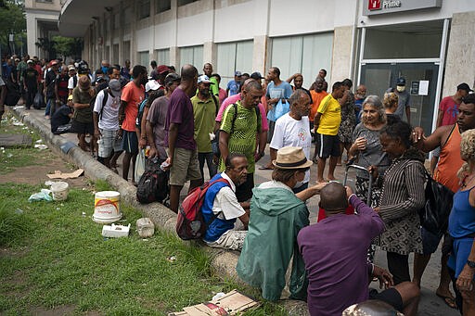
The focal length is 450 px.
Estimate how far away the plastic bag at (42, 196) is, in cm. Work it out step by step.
Edges: (28, 198), (52, 198)
True size: about 35.0 cm
Size in pixels = 52 - 28 = 24 px
Depth = focal length * true size / size in pixels = 450 * 35.0 / 24 = 656.2 cm
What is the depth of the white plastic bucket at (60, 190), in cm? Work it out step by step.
Edges: (59, 181), (59, 201)
True size: about 28.5 cm
Size in pixels = 201 - 181 = 20 px
Depth = focal length * true size / size in pixels = 450 * 28.5 / 20 = 641.2 cm
